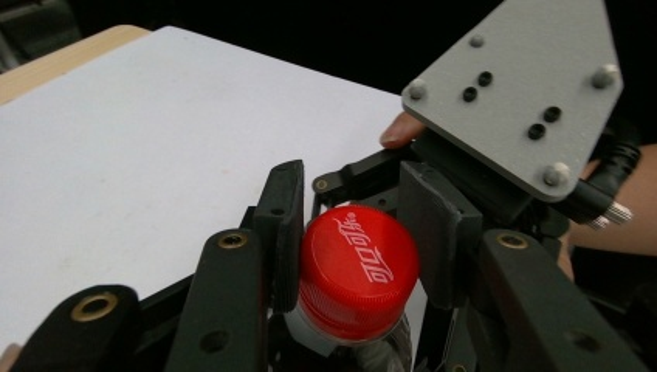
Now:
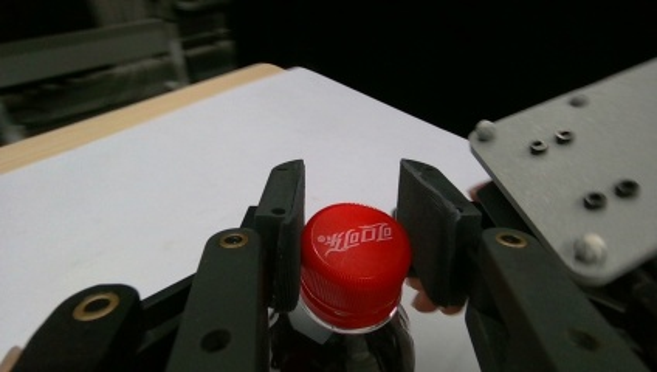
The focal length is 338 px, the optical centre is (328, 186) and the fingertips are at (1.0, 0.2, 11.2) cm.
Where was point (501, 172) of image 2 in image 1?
[447, 125]
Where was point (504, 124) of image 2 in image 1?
[428, 79]
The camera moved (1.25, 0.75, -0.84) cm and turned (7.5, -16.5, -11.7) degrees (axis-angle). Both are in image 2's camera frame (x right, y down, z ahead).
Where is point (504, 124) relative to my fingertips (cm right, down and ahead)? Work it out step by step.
In image 1: (428, 79)
Lens distortion: small
With the camera's turn undone = (428, 79) rotated by (-7.5, 16.5, 11.7) degrees = (560, 149)
Disparity in x = 560 - 504 = 56 px
Pixels from centre = 560 - 328 = 232 px
Depth = (focal length * move right - pixels from centre * move ahead) / disparity = (338 * 1.25 - 232 * (-0.84)) / 56 = (422.5 - (-194.88)) / 56 = 617.38 / 56 = 11.0 cm
Right of the camera = (x - centre x) * depth / focal length = (504 - 328) * 11.0 / 338 = 5.7 cm
Down from the camera = (y - centre y) * depth / focal length = (124 - 186) * 11.0 / 338 = -2.0 cm
From the fingertips = (right, down, depth) - fingertips = (5.7, -2.0, 11.0) - (1.0, 0.2, 11.2) = (4.7, -2.2, -0.2) cm
Is that point where the fingertips would close? no
